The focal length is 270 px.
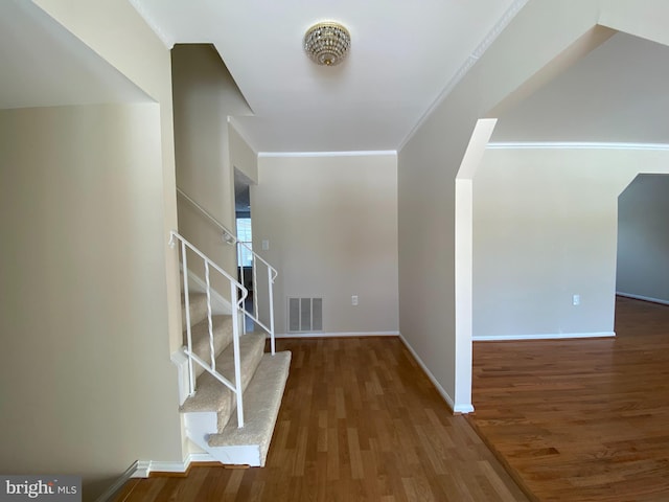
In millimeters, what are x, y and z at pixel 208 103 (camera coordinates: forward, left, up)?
(2393, 1096, 1287)

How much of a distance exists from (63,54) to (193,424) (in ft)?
5.91

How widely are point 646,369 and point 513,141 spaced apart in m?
2.60

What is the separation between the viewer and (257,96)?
6.71 ft

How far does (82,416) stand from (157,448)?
17.2 inches

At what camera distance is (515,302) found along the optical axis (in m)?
3.35

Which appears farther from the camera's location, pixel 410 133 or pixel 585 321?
pixel 585 321

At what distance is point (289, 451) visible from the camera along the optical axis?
5.53 feet

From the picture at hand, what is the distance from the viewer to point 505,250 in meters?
3.32

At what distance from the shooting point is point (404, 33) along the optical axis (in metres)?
1.41

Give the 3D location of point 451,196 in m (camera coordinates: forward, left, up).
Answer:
(1.97, -0.83, 0.39)

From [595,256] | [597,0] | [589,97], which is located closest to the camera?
[597,0]

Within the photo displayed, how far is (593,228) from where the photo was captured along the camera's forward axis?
335cm

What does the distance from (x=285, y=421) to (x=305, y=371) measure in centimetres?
74

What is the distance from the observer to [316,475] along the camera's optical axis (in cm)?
150

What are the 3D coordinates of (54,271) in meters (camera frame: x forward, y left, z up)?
(1.44, 1.47, -0.11)

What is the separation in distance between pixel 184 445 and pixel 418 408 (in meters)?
1.58

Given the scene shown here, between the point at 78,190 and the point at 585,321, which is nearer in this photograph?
the point at 78,190

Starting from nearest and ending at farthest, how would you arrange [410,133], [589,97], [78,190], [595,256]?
1. [78,190]
2. [589,97]
3. [410,133]
4. [595,256]

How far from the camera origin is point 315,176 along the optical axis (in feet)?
11.6

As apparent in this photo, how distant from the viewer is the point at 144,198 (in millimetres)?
1418

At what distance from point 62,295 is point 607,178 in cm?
524

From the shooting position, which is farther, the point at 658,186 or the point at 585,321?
the point at 658,186
